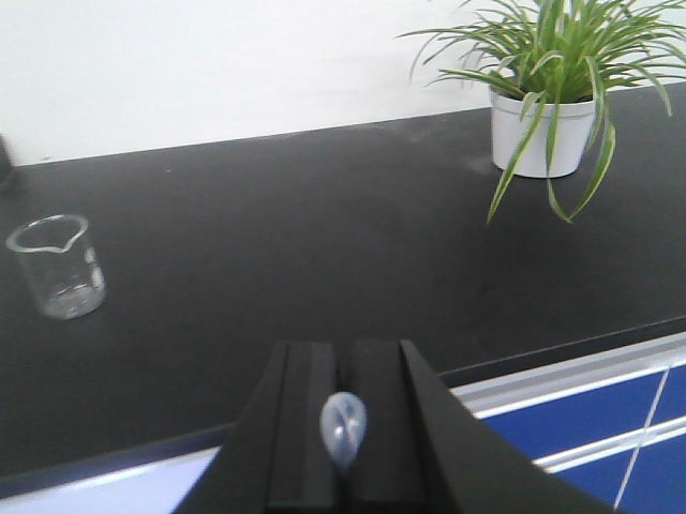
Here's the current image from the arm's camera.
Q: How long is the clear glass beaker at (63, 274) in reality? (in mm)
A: I make the clear glass beaker at (63, 274) about 114 mm.
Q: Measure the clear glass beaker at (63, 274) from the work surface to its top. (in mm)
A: Its top is 90 mm up.
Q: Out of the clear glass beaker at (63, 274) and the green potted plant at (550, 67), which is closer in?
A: That's the clear glass beaker.
